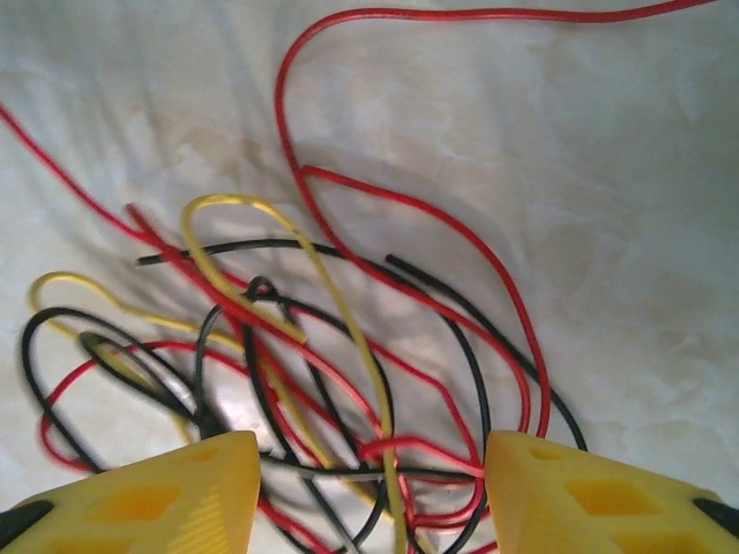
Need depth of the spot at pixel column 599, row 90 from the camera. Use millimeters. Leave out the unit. 159
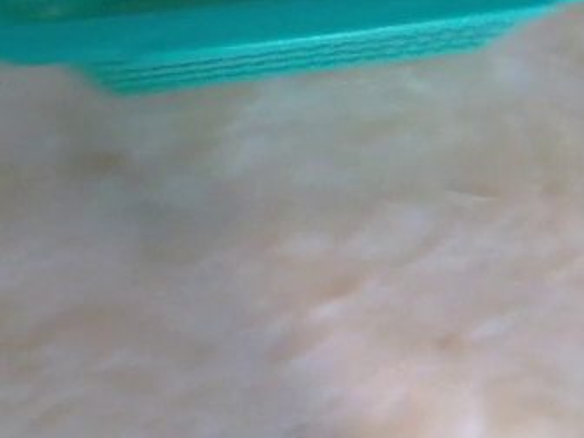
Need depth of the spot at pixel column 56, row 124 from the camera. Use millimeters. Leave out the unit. 308
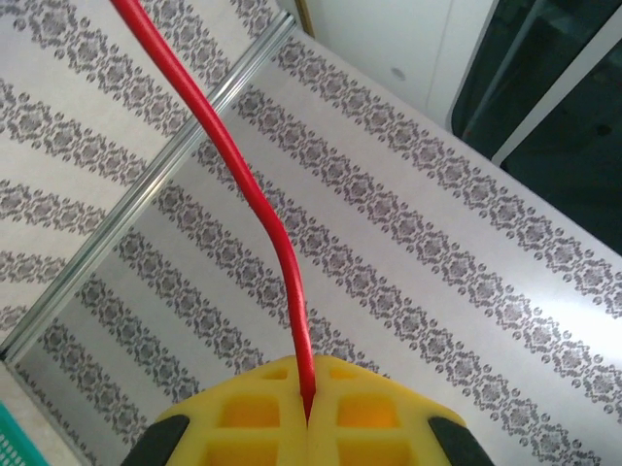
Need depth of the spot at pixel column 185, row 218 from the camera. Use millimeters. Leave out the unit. 814
